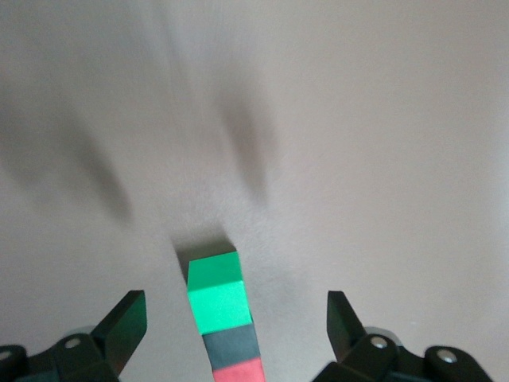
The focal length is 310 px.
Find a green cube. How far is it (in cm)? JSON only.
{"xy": [216, 290], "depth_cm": 18.2}
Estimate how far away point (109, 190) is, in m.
0.19
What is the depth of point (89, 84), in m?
0.17
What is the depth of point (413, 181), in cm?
23.4
